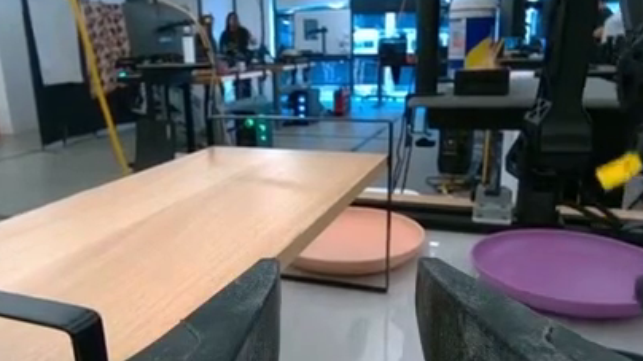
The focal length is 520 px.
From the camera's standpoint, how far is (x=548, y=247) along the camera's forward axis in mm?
614

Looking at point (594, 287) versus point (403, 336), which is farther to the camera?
point (594, 287)

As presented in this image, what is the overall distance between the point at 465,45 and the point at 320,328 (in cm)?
95.3

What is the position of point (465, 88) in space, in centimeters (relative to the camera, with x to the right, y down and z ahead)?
(30.2, -19.4, 110.3)

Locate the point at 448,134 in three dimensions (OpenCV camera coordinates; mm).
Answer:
(295, -107, 1223)

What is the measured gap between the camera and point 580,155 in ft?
2.127

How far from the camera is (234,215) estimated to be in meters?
0.334

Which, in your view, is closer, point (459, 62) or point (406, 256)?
point (406, 256)

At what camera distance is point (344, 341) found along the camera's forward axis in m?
0.447

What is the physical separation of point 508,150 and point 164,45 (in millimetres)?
3781

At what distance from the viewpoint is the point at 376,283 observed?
1.812ft

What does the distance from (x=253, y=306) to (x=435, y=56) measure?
3.411 feet

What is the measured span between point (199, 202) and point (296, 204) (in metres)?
0.072

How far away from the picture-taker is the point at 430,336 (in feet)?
0.316

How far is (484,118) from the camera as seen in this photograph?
1.055m

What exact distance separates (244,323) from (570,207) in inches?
30.40

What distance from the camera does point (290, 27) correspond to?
4.747m

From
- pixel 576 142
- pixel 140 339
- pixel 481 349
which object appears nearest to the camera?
pixel 481 349

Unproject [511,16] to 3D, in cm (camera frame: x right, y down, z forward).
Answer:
(41.2, -35.5, 114.3)

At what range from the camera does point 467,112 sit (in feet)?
3.471

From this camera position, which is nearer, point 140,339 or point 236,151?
point 140,339

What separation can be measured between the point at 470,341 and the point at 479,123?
3.397 ft

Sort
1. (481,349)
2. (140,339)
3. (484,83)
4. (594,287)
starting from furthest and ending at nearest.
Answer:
(484,83) > (594,287) > (140,339) > (481,349)
